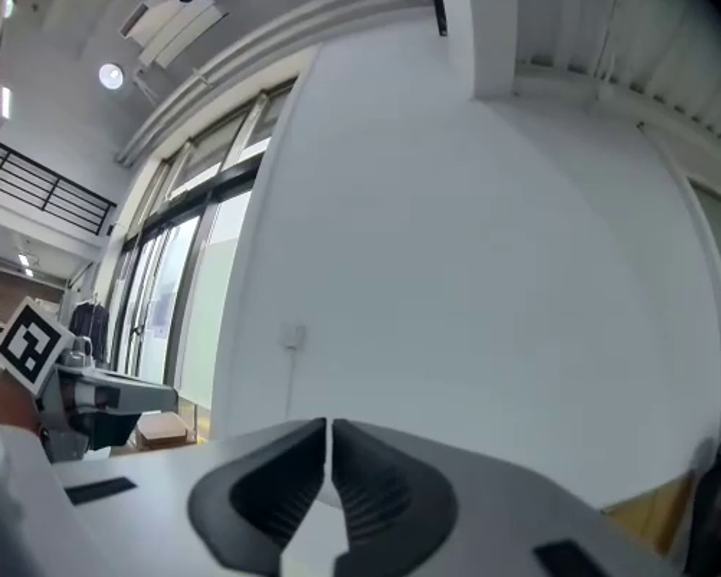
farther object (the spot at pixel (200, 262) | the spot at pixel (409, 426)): The spot at pixel (200, 262).
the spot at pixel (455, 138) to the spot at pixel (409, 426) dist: 108.3 centimetres.
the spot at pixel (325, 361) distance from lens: 66.8 centimetres.
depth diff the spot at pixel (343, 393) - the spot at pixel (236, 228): -97.2 centimetres.
